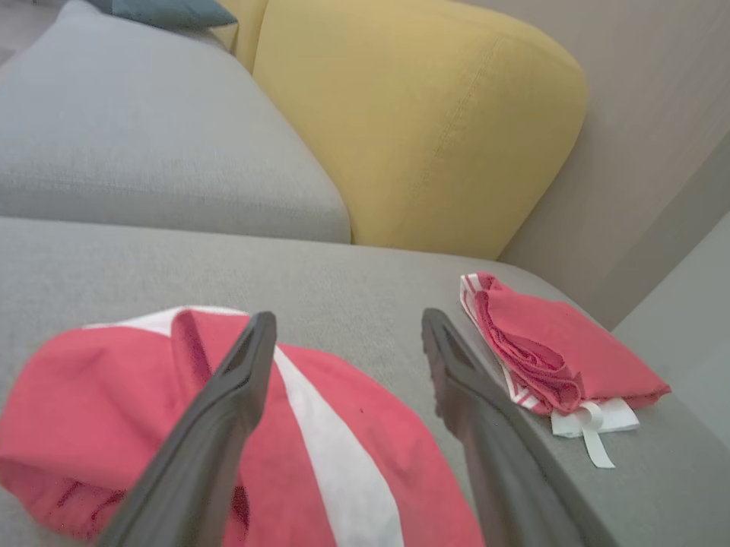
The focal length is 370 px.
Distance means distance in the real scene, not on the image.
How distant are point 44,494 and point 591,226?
76.5 centimetres

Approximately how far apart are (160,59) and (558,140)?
877 mm

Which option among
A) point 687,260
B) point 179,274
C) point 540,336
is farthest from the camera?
point 687,260

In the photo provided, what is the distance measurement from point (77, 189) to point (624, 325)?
1.010 metres

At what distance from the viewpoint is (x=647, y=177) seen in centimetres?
60.1

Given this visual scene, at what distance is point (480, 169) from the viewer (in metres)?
0.594

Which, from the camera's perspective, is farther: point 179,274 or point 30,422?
point 179,274

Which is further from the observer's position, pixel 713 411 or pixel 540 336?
pixel 713 411

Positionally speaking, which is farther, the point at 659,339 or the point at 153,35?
the point at 153,35

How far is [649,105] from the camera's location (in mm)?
602

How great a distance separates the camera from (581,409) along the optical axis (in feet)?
1.051

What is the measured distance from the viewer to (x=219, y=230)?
0.515 metres

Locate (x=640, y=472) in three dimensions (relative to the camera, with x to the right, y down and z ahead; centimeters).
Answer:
(23.9, 17.3, 31.5)

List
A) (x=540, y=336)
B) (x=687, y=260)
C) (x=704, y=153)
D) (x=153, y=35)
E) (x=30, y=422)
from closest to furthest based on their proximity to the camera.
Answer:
(x=30, y=422), (x=540, y=336), (x=704, y=153), (x=687, y=260), (x=153, y=35)

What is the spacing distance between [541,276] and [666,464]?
43.7cm

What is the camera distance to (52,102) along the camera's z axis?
19.47 inches

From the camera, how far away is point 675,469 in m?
0.340

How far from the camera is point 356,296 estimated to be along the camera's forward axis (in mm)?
354

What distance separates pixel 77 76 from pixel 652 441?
3.103ft

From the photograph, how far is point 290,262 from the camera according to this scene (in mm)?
370

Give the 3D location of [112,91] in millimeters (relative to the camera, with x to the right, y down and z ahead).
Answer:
(-412, -300, 589)

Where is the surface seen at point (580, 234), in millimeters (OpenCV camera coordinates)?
(386, -70, 681)

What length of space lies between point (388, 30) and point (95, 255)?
61.9 cm
